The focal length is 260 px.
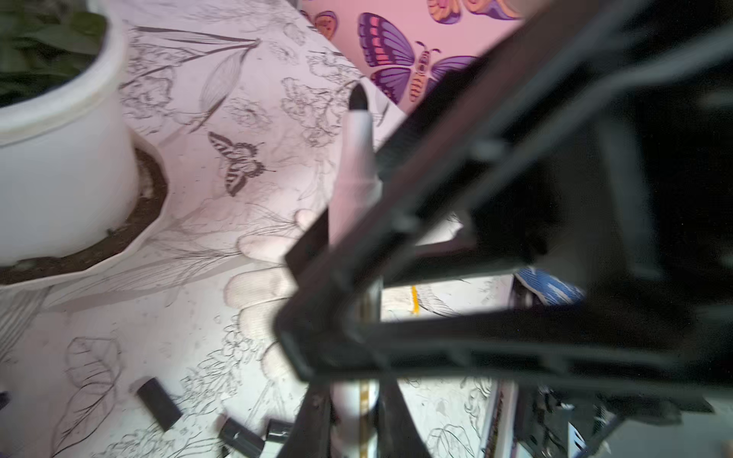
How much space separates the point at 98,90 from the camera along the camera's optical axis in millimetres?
134

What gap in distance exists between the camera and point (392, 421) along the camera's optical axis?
60 millimetres

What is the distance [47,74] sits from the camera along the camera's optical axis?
123 millimetres

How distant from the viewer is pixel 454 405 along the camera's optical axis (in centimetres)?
28.8

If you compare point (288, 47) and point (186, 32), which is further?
point (288, 47)

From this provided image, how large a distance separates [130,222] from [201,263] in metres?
0.069

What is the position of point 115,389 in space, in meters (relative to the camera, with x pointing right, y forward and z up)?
(-0.170, 0.185, -0.112)

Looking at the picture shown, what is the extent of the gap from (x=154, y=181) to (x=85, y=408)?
0.589 ft

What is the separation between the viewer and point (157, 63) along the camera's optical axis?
0.334 meters

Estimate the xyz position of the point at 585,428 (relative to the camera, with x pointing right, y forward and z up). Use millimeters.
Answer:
(308, 339, -253)

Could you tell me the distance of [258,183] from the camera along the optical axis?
0.313 metres

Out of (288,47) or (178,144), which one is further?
(288,47)

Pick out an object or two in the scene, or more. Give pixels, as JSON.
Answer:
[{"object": "white pen", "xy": [355, 158]}]

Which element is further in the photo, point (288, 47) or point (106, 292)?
point (288, 47)

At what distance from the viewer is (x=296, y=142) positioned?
14.65 inches

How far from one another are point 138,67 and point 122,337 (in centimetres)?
30.3

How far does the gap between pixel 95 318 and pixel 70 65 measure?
16.8 centimetres

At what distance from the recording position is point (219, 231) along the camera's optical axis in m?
0.267
